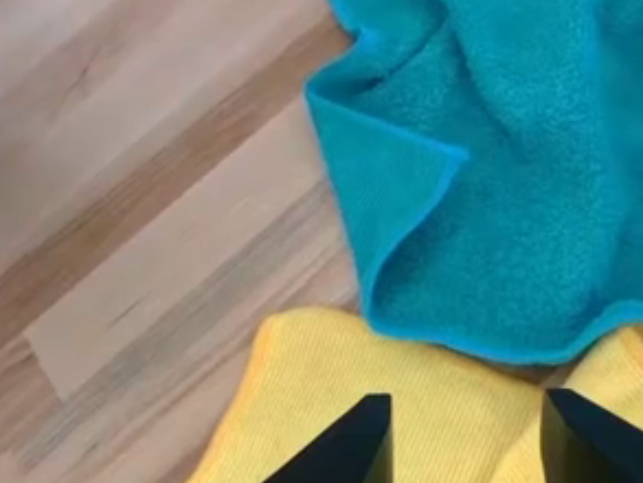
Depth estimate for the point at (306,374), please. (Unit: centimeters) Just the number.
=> 28
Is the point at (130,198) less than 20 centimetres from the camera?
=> nope
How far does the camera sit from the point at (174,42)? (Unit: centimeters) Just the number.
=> 38
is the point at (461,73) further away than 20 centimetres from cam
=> yep
